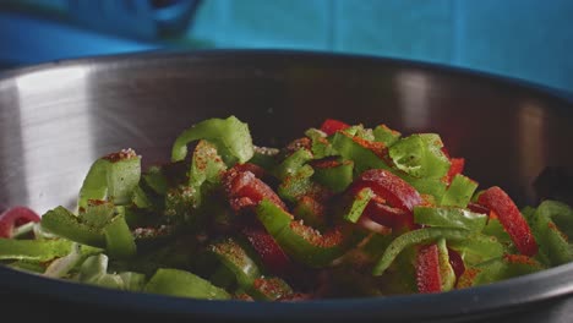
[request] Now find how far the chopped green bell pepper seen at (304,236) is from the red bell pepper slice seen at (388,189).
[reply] Roughly 52 millimeters.
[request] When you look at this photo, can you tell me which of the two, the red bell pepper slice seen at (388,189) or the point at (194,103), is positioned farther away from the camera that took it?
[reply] The point at (194,103).
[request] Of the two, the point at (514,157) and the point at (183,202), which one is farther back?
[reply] The point at (514,157).
